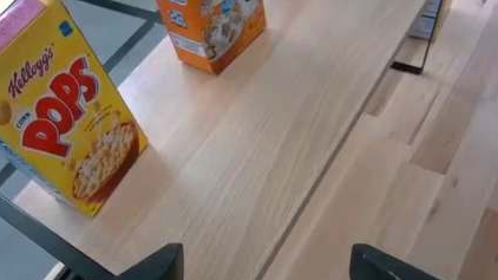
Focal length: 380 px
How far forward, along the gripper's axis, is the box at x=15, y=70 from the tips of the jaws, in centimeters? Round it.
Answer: Approximately 10 centimetres.
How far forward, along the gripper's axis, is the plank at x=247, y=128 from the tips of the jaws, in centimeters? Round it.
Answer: Approximately 19 centimetres.
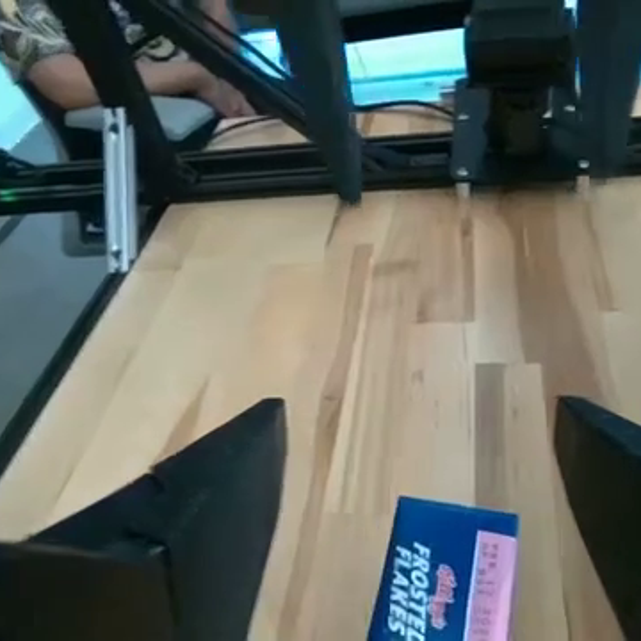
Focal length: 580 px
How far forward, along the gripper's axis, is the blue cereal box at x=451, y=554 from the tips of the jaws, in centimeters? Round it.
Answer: Approximately 5 centimetres.
